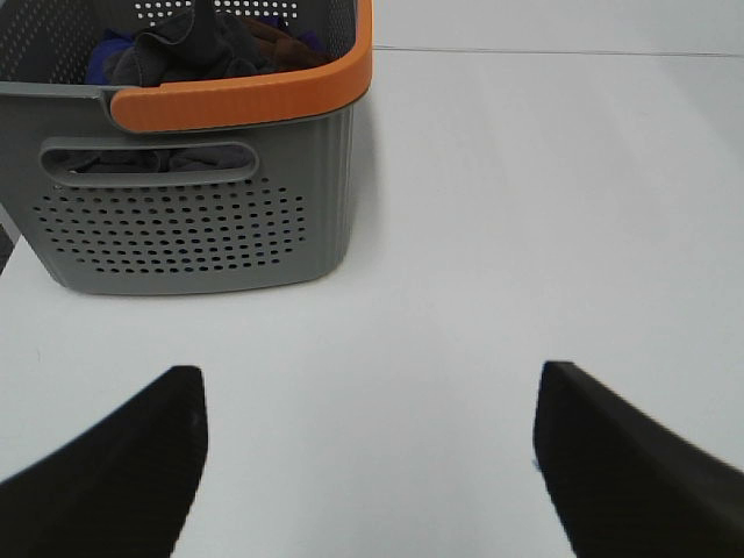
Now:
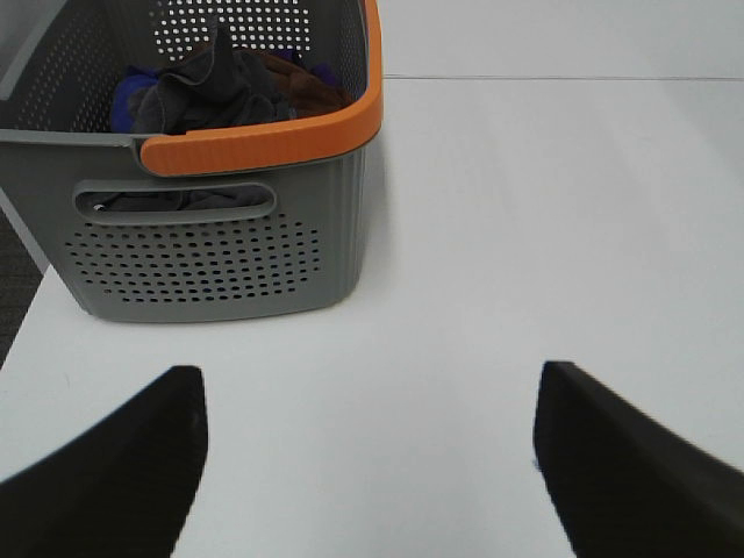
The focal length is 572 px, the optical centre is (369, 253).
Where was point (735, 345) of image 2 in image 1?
[731, 321]
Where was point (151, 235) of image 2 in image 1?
[125, 199]
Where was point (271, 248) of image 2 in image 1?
[253, 215]
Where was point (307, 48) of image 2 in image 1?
[294, 15]
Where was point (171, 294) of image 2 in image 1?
[148, 264]
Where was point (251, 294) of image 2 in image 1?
[233, 266]
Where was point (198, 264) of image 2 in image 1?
[175, 232]
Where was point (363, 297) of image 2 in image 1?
[350, 270]
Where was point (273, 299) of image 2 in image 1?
[256, 271]
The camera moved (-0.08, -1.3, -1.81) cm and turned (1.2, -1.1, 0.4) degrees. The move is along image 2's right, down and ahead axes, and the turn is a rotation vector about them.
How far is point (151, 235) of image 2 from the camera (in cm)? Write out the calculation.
In image 1: (125, 199)
Lens distortion: small
Without the rotation = (125, 199) rotated by (-1.2, 1.1, -0.4) degrees = (138, 213)
Disparity in y = 213 - 235 = -22 px
Pixels from centre = 213 - 253 = -40 px
Depth = (focal length * move down - pixels from centre * move ahead) / disparity = (572 * (-1.3) - (-40) * (-1.81)) / (-22) = (-743.6 - 72.4) / (-22) = -816 / (-22) = 37.1 cm
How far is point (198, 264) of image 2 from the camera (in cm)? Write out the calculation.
In image 1: (175, 232)
Lens distortion: small
Without the rotation = (175, 232) rotated by (-1.2, 1.1, -0.4) degrees = (187, 245)
Disparity in y = 245 - 264 = -19 px
Pixels from centre = 245 - 253 = -8 px
Depth = (focal length * move down - pixels from centre * move ahead) / disparity = (572 * (-1.3) - (-8) * (-1.81)) / (-19) = (-743.6 - 14.48) / (-19) = -758.08 / (-19) = 39.9 cm
